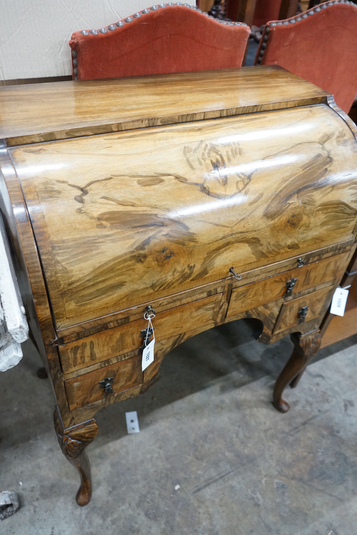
**Question:** What's the z-distance of the red upholstered chair back at (159, 44) from the camera?
**Answer:** Close to 130.8 cm.

**Question:** Please tell me how long the white auction tag at (148, 355) is.
**Answer:** Roughly 7.3 cm at its longest.

**Question:** wondering how long the red upholstered chair back at (159, 44) is
**Answer:** I'd guess 43.8 cm.

